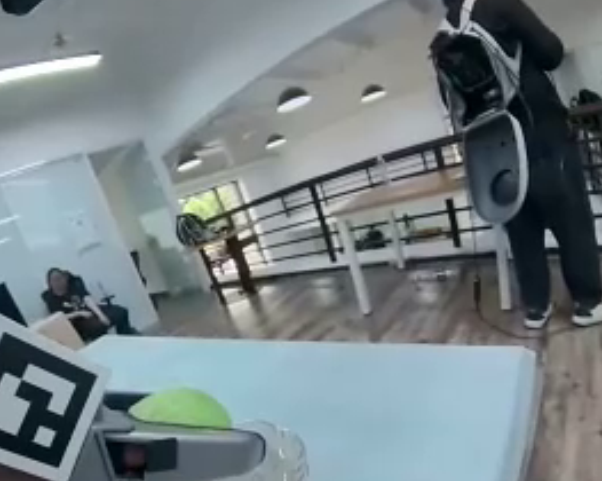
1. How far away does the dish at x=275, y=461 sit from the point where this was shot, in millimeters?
267 millimeters
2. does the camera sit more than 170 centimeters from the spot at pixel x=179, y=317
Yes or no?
yes
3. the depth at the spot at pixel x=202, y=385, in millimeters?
494 millimeters
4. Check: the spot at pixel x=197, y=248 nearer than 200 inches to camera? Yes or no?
yes
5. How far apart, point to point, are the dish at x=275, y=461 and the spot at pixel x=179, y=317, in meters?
3.903 meters
